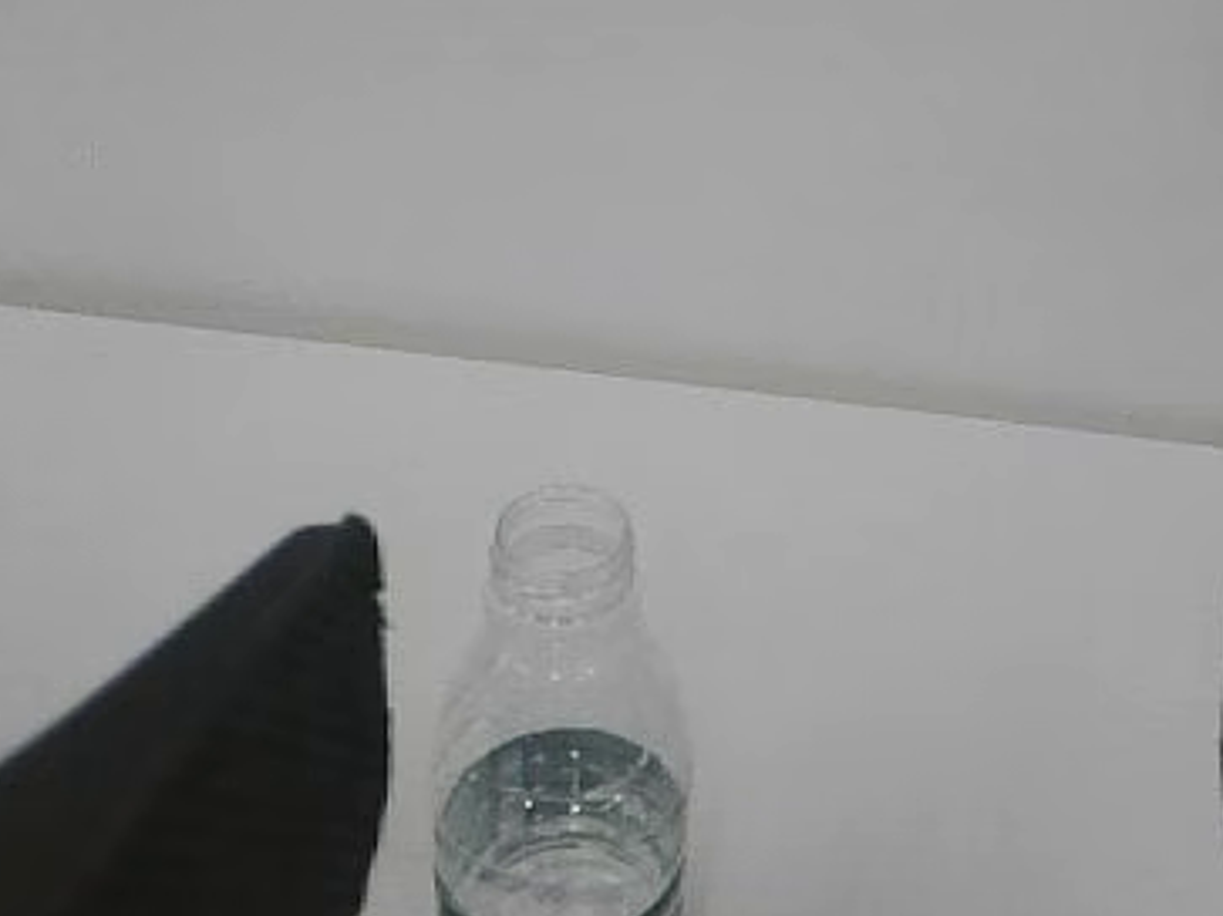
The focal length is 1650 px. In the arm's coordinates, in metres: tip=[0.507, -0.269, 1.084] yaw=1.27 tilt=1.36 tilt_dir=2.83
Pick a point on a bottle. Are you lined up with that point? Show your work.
Bottle: pixel (560, 840)
Where the gripper would land if lowered vertically: below the image
Error right in the image ≈ -0.034 m
Error up in the image ≈ 0.129 m
Image right, in the arm's axes = (cos(yaw), sin(yaw)) = (cos(1.27), sin(1.27)) = (0.296, 0.955)
Image up, in the arm's axes = (-sin(yaw), cos(yaw)) = (-0.955, 0.296)
Move = error right × image right + error up × image up = -0.034 × (0.296, 0.955) + 0.129 × (-0.955, 0.296) = (-0.133, 0.006) m
Target = tip + move = (0.507, -0.269) + (-0.133, 0.006) = (0.374, -0.263) m
Distance to move = √((-0.133)² + 0.006²) = 0.133 m
Lined up (within 0.02 m)? 0.133 ≥ 0.02, so no
